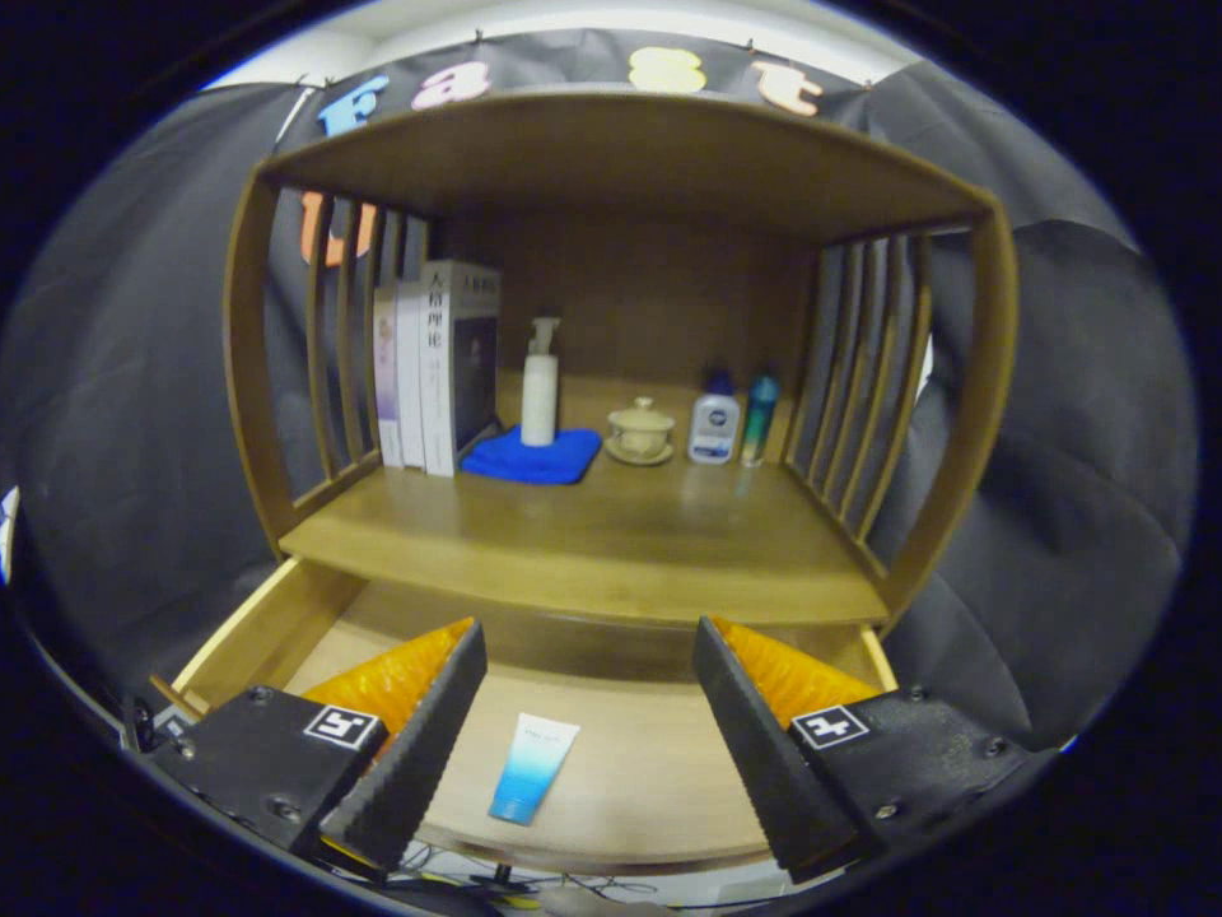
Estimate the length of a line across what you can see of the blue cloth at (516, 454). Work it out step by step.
Physical size ≈ 14.9 cm
Edges: (470, 453), (594, 457)
Size in the image = √((594 - 470)² + (457 - 453)²) = 124 px
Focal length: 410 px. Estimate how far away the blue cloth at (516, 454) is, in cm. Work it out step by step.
Distance = focal length × physical size / size in the image = 410 × 14.9 / 124 = 49.3 cm
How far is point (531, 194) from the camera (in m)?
0.351
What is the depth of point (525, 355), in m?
0.542
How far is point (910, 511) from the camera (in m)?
0.714
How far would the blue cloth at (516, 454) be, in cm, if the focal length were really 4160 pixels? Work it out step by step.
Distance = focal length × physical size / size in the image = 4160 × 14.9 / 124 = 499.9 cm
